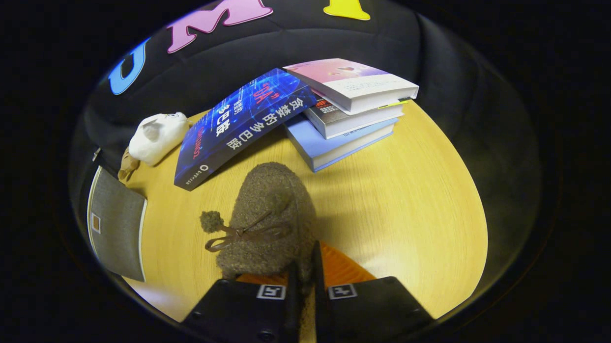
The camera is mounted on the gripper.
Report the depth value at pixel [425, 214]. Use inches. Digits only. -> 6.4
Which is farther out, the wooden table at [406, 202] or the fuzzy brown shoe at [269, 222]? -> wooden table
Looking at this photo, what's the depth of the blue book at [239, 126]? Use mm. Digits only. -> 198
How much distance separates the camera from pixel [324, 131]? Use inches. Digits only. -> 8.1
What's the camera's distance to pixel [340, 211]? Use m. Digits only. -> 0.187
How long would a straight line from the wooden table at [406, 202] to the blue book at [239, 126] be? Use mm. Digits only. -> 251
